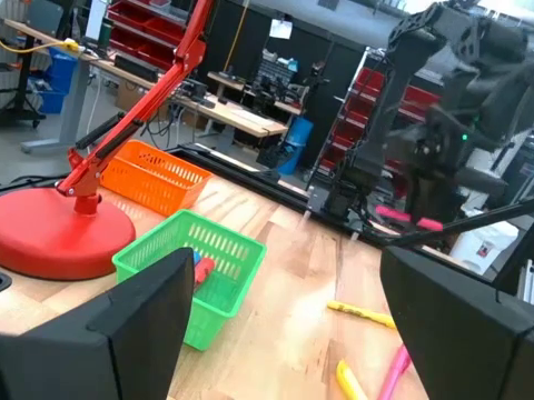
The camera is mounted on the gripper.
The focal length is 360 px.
Q: Determine if the end effector, advanced 65 centimetres along its pointing direction, would still be short of the green bin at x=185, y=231. Yes or no?
A: No
Q: move needed by the fingertips to reach the pink highlighter at x=401, y=362, gripper frame
In centimeters, please. Number only. Use signs: + is right and up and forward.
A: (+15.1, -25.5, +22.6)
Q: is the gripper right of the green bin
Yes or no?
A: Yes
